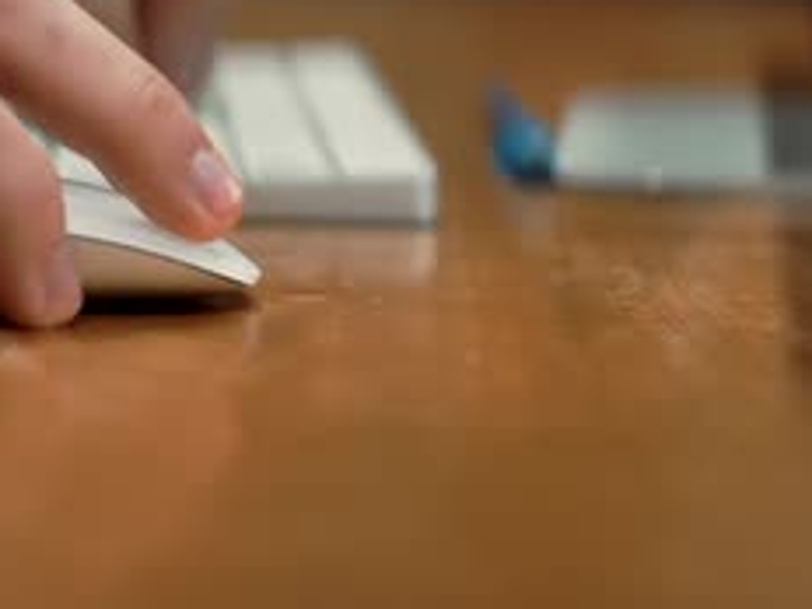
**Question:** Depth to the white keyboard, please.
A. 82.5 cm
B. 310.2 cm
C. 159.9 cm
D. 601.6 cm
**Answer:** A

